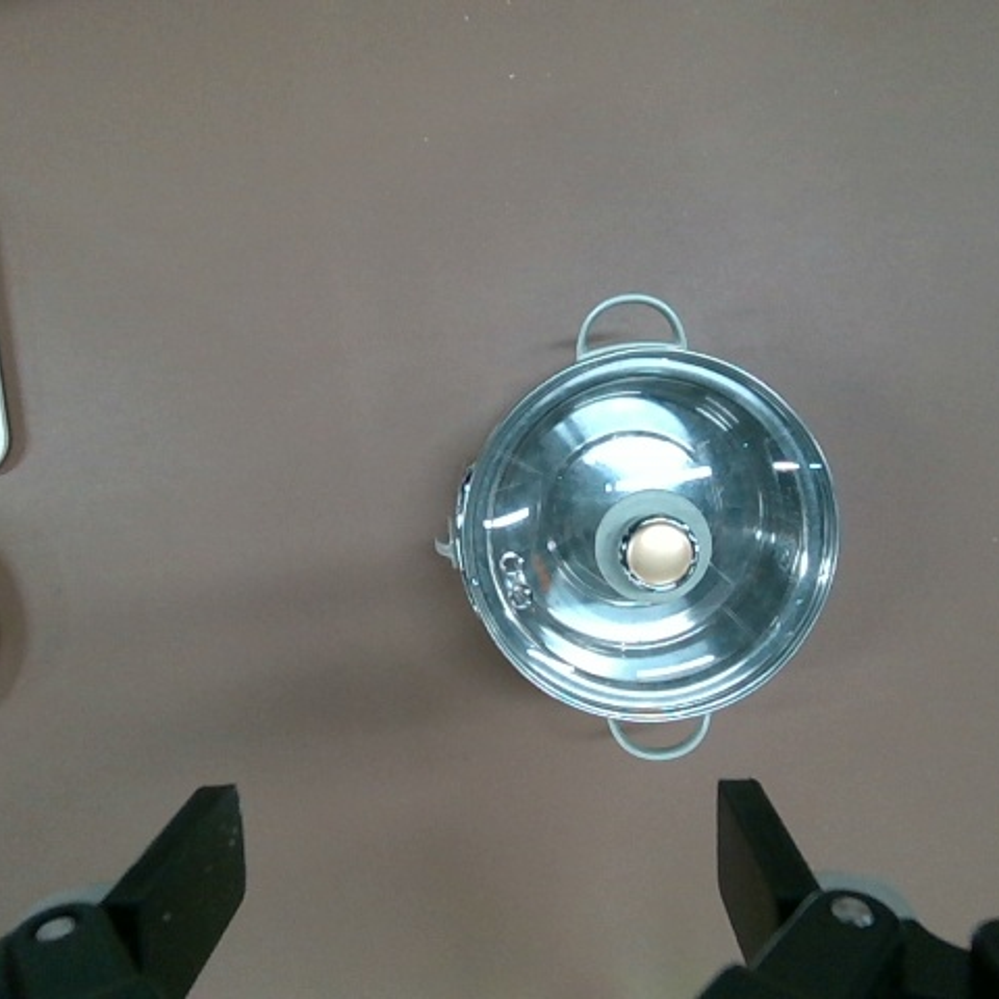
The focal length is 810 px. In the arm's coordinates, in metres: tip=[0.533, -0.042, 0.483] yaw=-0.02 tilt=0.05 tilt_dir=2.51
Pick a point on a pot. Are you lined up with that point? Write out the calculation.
Pot: pixel (648, 550)
Where the gripper would land: (539, 532)
Error right in the image ≈ 0.066 m
Error up in the image ≈ 0.006 m (as if seen from straight overhead; perspective puts the point's pixel below the landing spot)
Image right, in the arm's axes = (cos(yaw), sin(yaw)) = (cos(-0.02), sin(-0.02)) = (1.000, -0.020)
Image up, in the arm's axes = (-sin(yaw), cos(yaw)) = (0.020, 1.000)
Move = error right × image right + error up × image up = 0.066 × (1.000, -0.020) + 0.006 × (0.020, 1.000) = (0.066, 0.005) m
Goal = tip + move = (0.533, -0.042) + (0.066, 0.005) = (0.599, -0.037) m
Distance to move = √(0.066² + 0.005²) = 0.066 m
Lined up (within 0.02 m)? 0.066 ≥ 0.02, so no
